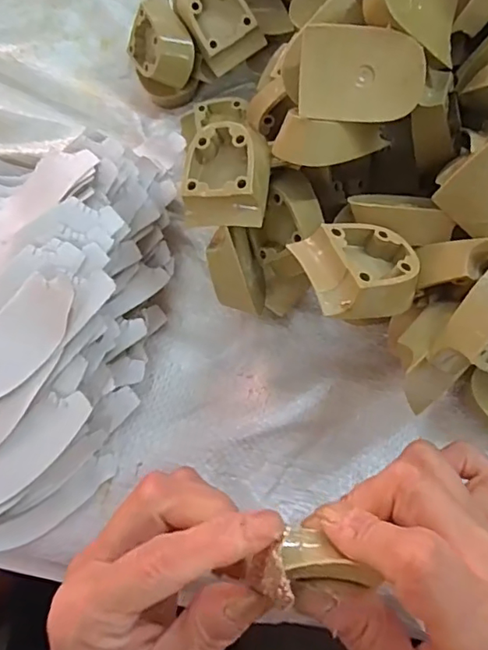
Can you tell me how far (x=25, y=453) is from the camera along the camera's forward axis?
25.9cm

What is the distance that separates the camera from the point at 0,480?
0.26m

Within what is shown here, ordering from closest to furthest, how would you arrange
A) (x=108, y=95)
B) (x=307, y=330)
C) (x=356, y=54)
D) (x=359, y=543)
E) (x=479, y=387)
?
1. (x=359, y=543)
2. (x=356, y=54)
3. (x=479, y=387)
4. (x=307, y=330)
5. (x=108, y=95)

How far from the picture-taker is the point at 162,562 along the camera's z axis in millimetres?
186

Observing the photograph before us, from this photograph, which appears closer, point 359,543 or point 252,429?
point 359,543

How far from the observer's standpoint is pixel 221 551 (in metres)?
0.18

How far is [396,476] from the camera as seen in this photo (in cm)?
19.7

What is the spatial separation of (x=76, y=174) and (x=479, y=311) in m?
0.20

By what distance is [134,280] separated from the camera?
296 millimetres

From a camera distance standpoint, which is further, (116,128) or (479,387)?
(116,128)

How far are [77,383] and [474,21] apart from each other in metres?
0.27

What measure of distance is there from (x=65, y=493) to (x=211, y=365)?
3.87 inches

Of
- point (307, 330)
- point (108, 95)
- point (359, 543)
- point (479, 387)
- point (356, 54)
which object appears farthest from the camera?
point (108, 95)

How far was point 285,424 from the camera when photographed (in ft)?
0.93

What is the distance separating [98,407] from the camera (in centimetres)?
28.6

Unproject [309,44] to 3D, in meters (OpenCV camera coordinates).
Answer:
(0.030, -0.130, 0.231)

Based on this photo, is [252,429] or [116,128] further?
[116,128]

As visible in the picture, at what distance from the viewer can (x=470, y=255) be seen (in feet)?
0.72

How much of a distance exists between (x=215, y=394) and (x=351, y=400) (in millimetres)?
73

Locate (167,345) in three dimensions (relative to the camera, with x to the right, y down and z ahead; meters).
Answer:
(-0.044, 0.011, 0.312)

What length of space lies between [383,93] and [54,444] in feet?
0.74

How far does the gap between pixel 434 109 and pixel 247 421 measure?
184 mm

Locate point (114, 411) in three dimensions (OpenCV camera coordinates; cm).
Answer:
(-6.8, 4.5, 29.0)
